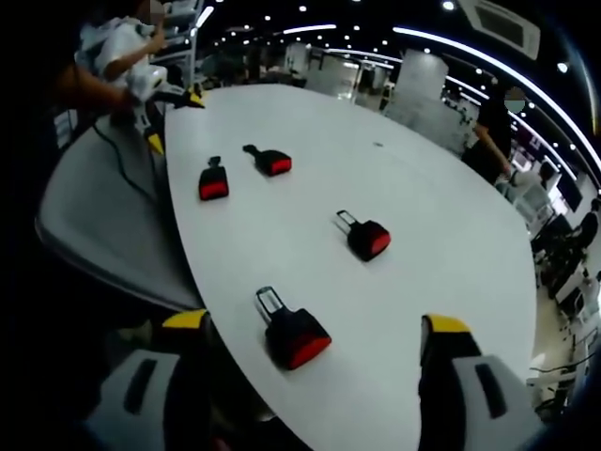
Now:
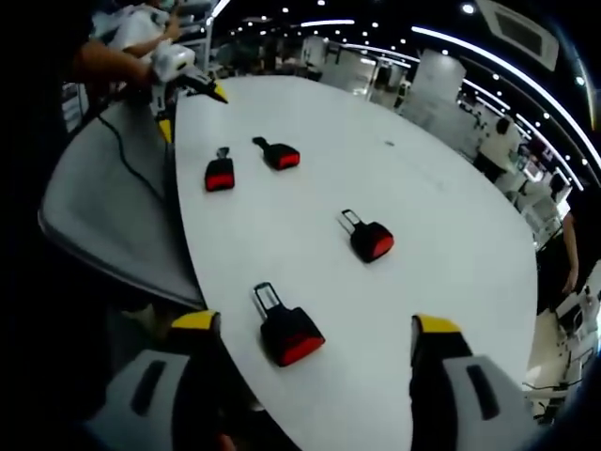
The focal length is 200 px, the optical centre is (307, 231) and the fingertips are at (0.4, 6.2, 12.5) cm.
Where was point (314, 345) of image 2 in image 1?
[320, 346]
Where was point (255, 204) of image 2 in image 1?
[251, 210]
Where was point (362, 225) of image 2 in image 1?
[358, 224]
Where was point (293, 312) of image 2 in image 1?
[297, 314]
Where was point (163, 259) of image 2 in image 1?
[162, 269]
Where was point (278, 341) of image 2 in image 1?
[284, 344]
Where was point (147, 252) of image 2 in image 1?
[145, 261]
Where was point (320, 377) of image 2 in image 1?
[328, 378]
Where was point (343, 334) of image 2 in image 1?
[348, 334]
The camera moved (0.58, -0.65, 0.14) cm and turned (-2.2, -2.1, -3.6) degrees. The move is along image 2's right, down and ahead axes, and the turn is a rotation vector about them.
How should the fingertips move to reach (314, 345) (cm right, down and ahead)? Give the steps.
In image 1: (320, 346)
Lens distortion: too large to triangulate
Estimated depth ≈ 16.3 cm
Right of the camera ≈ 0.6 cm
Down from the camera ≈ 10.6 cm
Offset = (right, down, depth) − fingertips = (0.6, 10.6, 16.3) − (0.4, 6.2, 12.5) = (0.2, 4.4, 3.8) cm
Would closing now pinch that exact spot? no
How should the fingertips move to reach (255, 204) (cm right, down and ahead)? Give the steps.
In image 1: (251, 210)
Lens distortion: small
Without the rotation = (251, 210) rotated by (2.2, 2.1, 3.6) degrees = (260, 199)
Shift in x = 260 − 255 = 5 px, too small to triangulate
Estimated depth ≈ 29.5 cm
Right of the camera ≈ -7.8 cm
Down from the camera ≈ -4.1 cm
Offset = (right, down, depth) − fingertips = (-7.8, -4.1, 29.5) − (0.4, 6.2, 12.5) = (-8.2, -10.3, 17.0) cm
Would closing now pinch that exact spot? no
